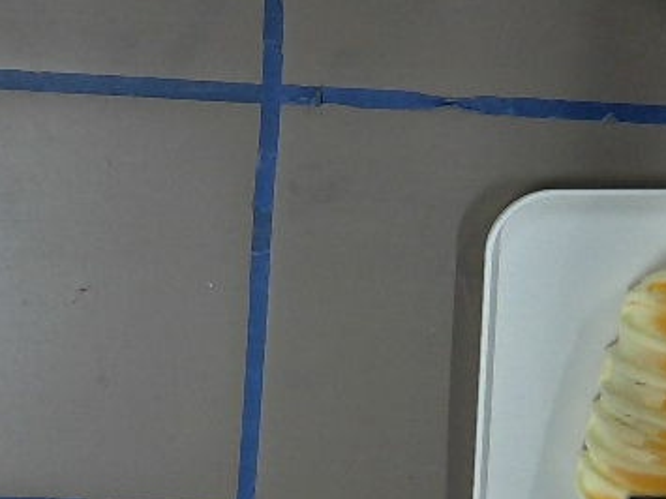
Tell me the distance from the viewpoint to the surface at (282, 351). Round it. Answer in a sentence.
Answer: The depth is 48 centimeters.
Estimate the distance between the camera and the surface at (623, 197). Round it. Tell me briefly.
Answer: Somewhere near 47 centimeters.
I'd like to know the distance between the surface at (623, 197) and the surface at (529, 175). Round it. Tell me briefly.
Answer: Around 5 centimeters, point to point.
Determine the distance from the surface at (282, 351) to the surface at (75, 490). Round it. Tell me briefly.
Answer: Roughly 14 centimeters in a straight line.
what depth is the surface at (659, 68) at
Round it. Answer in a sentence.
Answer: Its depth is about 45 centimeters.
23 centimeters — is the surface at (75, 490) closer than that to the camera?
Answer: no
